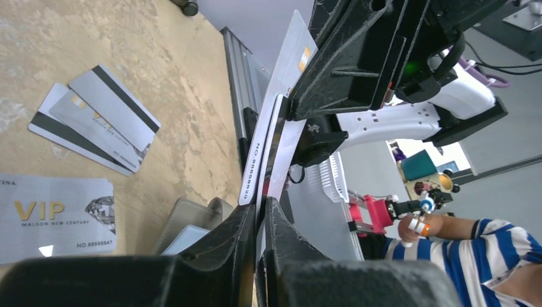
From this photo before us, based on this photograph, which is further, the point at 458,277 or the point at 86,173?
the point at 458,277

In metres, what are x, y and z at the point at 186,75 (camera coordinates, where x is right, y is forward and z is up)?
(-0.131, 0.402, 0.119)

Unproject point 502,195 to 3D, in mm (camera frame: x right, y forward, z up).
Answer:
(1899, 2272, -330)

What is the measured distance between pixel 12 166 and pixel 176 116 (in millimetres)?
185

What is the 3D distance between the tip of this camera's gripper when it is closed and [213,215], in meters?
0.130

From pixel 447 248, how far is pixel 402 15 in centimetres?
114.8

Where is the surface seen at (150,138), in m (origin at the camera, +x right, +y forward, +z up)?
(-0.136, 0.297, 0.019)

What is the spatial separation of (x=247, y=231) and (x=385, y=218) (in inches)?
42.73

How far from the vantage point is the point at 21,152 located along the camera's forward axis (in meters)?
0.191

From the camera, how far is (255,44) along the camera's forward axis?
2.125 feet

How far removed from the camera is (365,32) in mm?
174

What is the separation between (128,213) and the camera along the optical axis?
0.802 feet

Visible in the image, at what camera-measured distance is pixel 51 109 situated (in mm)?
218

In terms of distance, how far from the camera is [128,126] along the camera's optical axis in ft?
0.911

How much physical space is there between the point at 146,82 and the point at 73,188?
0.552 feet

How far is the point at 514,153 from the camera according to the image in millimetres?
2288

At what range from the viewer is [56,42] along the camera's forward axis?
0.243m

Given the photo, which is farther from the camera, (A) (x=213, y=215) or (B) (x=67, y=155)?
(A) (x=213, y=215)

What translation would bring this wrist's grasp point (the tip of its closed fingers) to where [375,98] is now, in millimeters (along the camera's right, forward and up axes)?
(77, 40, 64)

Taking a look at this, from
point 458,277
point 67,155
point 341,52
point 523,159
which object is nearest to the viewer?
point 341,52

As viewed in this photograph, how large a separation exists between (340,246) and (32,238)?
25.81 inches

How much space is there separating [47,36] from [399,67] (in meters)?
0.293

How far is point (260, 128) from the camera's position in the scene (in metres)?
0.122

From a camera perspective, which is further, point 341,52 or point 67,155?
point 67,155

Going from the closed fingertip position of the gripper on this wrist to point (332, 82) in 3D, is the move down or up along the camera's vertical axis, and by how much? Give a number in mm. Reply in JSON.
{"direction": "up", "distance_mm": 66}

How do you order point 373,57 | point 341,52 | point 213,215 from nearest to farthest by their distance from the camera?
point 341,52, point 373,57, point 213,215

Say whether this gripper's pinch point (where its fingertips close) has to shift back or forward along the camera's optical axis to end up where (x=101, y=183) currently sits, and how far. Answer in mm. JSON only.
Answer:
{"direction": "forward", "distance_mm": 71}
